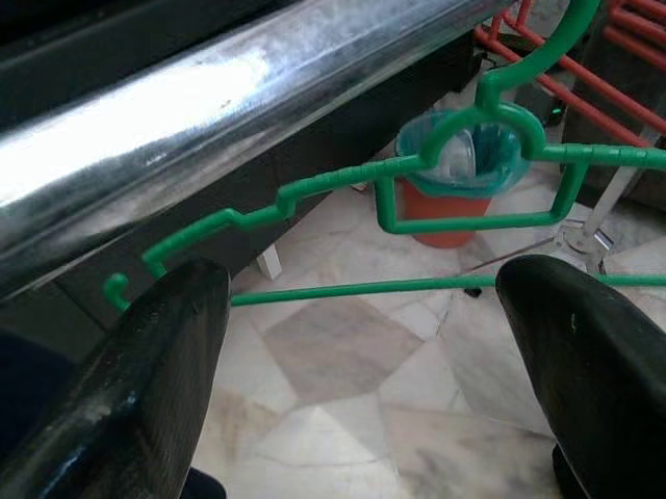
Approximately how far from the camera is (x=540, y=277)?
8.6 cm

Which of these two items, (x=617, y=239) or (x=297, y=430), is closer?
(x=297, y=430)

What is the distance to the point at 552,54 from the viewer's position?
11.2 cm

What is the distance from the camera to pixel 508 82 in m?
0.110

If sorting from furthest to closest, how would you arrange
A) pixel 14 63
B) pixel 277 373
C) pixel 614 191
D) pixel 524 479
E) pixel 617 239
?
pixel 617 239 → pixel 277 373 → pixel 524 479 → pixel 614 191 → pixel 14 63

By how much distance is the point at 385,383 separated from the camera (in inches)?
35.19

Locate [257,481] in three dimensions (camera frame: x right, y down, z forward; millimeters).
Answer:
(-151, 434, 793)

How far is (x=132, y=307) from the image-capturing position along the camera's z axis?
0.240 ft

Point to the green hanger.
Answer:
(459,176)

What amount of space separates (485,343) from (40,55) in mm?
944

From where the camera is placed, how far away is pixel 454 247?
3.643 ft

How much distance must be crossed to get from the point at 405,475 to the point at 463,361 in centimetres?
26.5

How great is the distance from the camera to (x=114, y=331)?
2.62 inches

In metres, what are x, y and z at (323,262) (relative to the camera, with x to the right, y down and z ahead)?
(-0.038, 0.032, 1.104)

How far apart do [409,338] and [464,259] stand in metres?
0.274

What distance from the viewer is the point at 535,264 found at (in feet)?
0.296

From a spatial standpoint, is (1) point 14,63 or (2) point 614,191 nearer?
(1) point 14,63

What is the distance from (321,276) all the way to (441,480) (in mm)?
522
